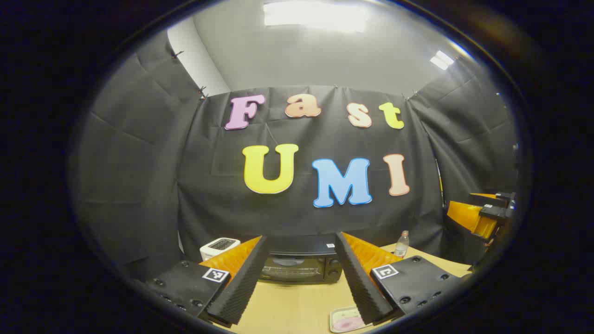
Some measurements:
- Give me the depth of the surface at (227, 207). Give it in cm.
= 82.1
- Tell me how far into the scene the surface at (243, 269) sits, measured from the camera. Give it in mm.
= 78
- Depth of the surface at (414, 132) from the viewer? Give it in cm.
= 91.7
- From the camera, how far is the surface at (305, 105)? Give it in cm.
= 104.8
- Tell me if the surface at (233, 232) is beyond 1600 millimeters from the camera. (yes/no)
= no
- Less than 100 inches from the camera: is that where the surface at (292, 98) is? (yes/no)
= yes
